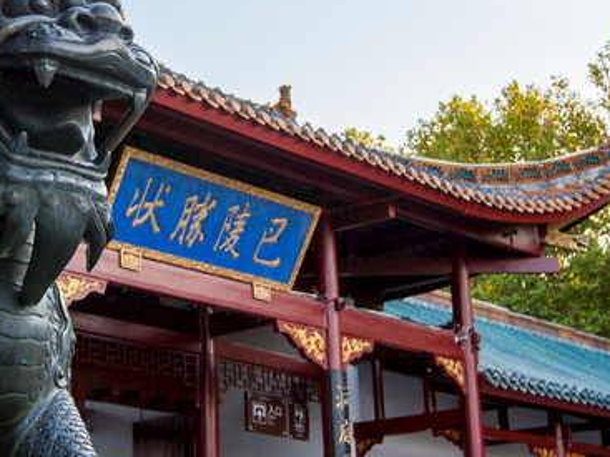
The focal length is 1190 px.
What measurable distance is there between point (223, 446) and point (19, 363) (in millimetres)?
10666

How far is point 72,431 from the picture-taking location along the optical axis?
6.19 feet

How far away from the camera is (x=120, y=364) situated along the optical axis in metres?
9.78

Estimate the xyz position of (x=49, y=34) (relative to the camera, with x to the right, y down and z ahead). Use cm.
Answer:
(-37, -28, 168)

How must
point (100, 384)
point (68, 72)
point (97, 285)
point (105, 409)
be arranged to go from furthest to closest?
point (105, 409) → point (100, 384) → point (97, 285) → point (68, 72)

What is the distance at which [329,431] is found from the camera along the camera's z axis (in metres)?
9.60

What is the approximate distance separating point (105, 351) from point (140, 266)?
1.54m

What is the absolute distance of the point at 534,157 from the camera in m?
25.4

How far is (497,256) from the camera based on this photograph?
455 inches

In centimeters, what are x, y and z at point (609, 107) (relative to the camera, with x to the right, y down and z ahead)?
(663, -271, 2755)

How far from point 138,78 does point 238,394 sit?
1043 centimetres

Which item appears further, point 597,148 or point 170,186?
point 597,148

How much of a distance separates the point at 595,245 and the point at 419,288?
45.0 feet

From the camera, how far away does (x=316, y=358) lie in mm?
9783

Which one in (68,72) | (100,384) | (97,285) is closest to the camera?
(68,72)

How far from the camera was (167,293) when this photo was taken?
28.3 feet

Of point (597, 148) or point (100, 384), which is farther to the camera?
point (597, 148)

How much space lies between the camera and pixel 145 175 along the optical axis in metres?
8.30

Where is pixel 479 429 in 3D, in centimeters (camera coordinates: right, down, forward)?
(152, 179, 1106)

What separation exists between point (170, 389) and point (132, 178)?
282 centimetres

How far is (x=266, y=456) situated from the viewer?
11935 mm

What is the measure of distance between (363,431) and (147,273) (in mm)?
4329

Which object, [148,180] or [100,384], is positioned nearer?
[148,180]
